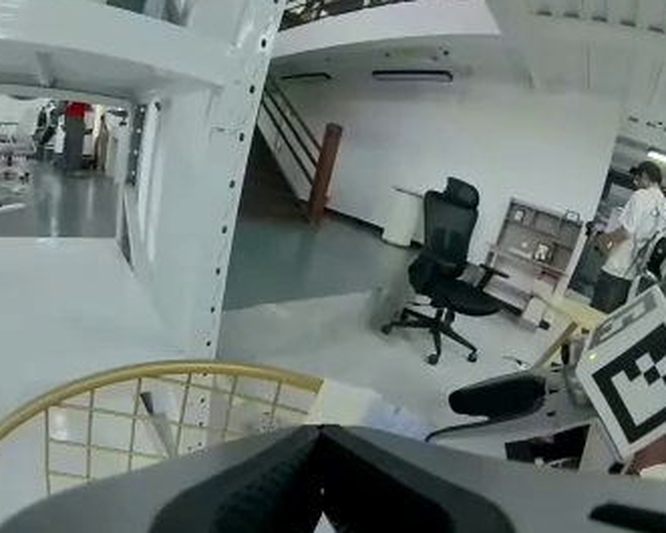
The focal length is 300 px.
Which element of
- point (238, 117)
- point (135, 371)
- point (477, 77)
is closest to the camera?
point (135, 371)

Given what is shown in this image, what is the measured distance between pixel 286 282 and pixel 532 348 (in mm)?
2273

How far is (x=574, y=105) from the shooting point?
9.061 ft

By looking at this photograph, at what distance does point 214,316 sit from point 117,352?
16.1 cm

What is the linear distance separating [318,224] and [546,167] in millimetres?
2808

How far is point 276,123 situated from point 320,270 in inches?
135.19

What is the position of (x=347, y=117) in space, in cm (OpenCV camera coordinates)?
(25.3, -250.6, 481.8)

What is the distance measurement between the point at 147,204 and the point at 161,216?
0.084 metres

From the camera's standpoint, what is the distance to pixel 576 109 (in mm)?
2755

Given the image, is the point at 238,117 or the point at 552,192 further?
the point at 552,192

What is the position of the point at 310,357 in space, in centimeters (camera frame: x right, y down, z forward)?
(-11.5, 47.9, 155.6)

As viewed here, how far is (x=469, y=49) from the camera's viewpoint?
2930mm

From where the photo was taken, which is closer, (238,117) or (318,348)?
(238,117)

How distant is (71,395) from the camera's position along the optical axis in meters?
0.188

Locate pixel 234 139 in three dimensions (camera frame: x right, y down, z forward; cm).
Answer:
(-11.7, -15.4, 33.9)

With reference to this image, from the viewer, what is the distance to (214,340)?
1.416ft

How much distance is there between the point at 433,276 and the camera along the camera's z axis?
6.077ft

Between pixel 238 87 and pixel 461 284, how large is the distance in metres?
2.040

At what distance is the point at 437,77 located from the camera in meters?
3.326

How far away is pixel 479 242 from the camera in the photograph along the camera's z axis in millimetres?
3613

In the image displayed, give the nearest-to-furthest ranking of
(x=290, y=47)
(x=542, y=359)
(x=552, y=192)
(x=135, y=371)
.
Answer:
(x=135, y=371), (x=542, y=359), (x=552, y=192), (x=290, y=47)

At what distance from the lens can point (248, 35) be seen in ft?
0.970

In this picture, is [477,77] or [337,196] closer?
[477,77]
